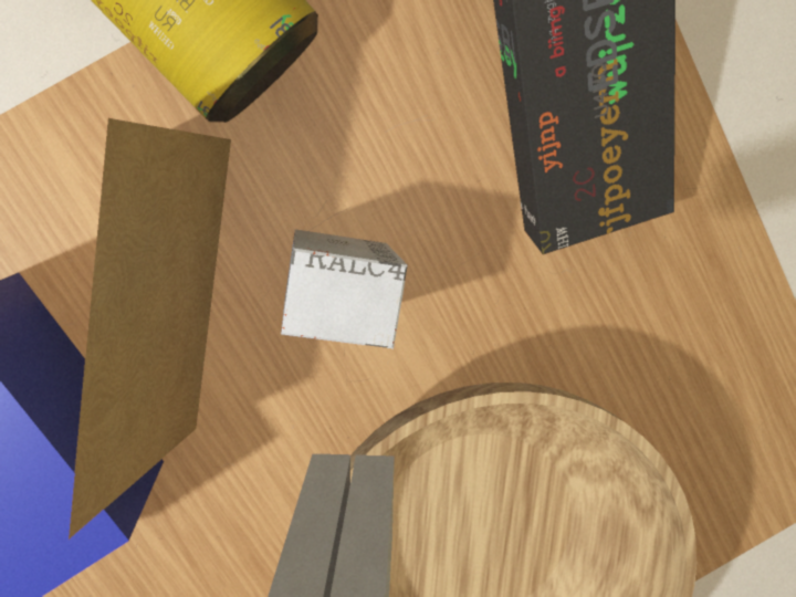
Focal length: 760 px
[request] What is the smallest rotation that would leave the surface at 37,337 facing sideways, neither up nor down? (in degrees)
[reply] 0°
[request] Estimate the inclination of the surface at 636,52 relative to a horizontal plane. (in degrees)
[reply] 24°
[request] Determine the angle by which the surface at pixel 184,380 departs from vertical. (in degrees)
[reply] 13°
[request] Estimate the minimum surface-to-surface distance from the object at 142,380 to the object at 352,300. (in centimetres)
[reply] 3 cm
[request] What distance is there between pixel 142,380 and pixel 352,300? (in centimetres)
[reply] 7 cm
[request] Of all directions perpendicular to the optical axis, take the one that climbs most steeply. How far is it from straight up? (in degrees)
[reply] 77°
